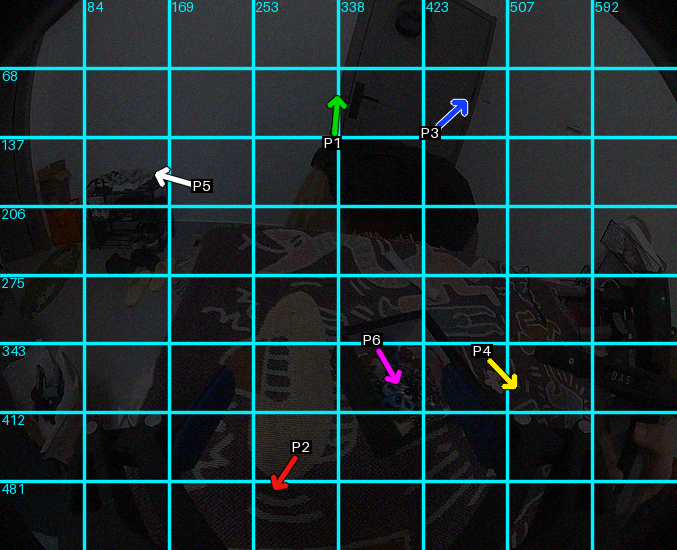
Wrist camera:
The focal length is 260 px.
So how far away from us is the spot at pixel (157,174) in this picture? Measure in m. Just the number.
1.21
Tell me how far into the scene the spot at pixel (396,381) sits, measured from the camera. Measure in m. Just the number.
0.23
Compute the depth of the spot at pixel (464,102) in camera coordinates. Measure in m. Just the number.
1.24
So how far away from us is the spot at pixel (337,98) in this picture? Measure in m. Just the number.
1.21
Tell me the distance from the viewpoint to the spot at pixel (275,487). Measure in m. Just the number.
0.16
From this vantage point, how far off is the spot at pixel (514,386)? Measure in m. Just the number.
0.29
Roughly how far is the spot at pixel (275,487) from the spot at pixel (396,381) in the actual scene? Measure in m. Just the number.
0.15
